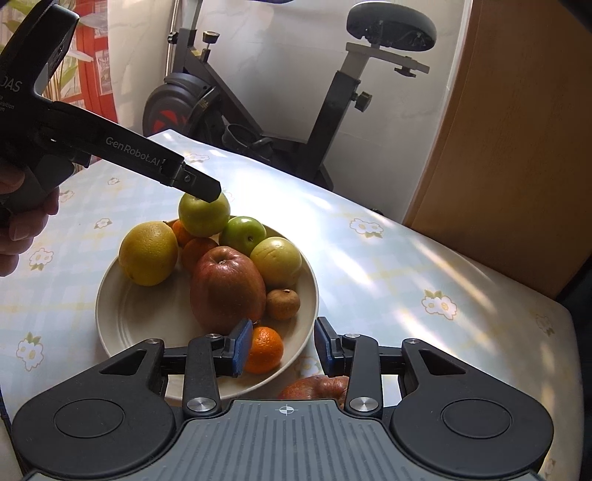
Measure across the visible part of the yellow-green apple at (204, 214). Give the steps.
Actual size ≈ 4.7 cm
Edges: (178, 216), (230, 214)
Size in the image = √((230 - 178)² + (216 - 214)²) = 52 px
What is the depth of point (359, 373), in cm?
7.1
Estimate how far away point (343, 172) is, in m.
1.033
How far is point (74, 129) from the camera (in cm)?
9.6
